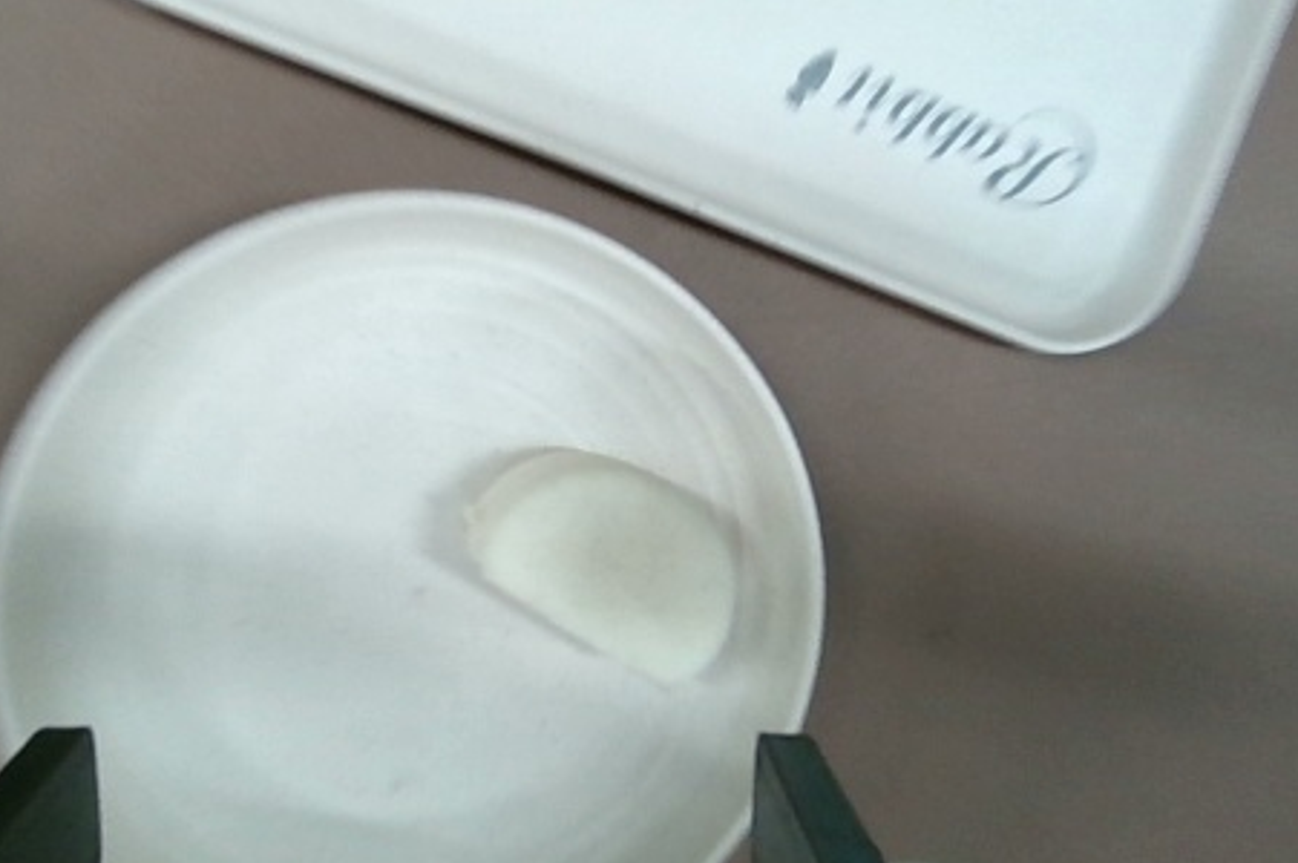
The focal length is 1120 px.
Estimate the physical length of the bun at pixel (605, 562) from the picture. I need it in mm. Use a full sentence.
The estimate for the length of the bun at pixel (605, 562) is 72 millimetres.

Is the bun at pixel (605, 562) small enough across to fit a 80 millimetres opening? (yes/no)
Yes.

